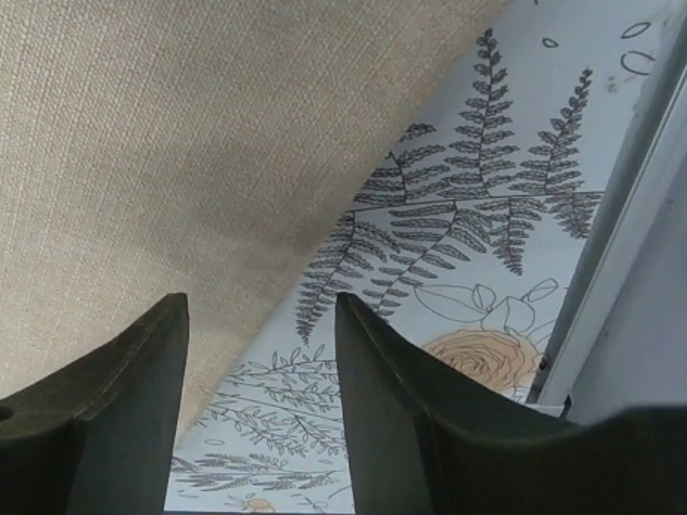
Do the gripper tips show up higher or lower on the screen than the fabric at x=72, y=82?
lower
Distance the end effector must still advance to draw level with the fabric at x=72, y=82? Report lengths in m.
0.026m
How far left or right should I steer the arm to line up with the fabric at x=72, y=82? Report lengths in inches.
left 1.6in
